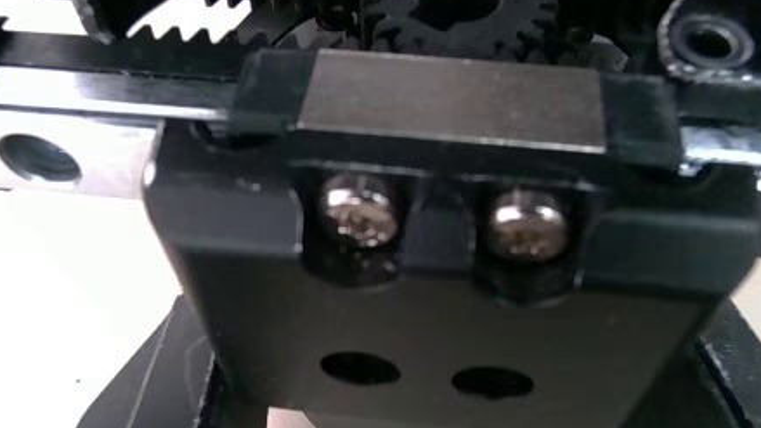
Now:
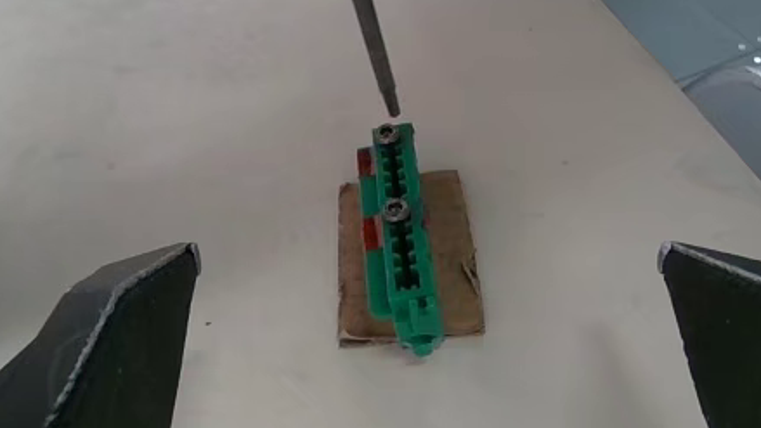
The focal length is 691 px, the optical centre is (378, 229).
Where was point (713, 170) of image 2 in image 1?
out of view
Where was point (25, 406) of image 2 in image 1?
on the gripper
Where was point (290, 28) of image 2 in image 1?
out of view
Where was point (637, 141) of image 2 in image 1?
out of view
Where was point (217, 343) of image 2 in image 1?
out of view
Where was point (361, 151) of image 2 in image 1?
out of view
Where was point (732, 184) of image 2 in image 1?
out of view
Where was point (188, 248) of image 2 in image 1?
on the gripper
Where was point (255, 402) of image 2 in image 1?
out of view
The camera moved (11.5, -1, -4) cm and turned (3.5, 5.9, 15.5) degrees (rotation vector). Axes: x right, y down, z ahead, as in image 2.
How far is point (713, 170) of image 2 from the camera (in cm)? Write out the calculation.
Match in image 1: out of view, so can't triangulate
Estimated depth ≈ 14.1 cm
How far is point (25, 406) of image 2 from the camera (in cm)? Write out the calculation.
Match in image 1: it moves with the camera, so can't triangulate
Estimated depth ≈ 6.2 cm
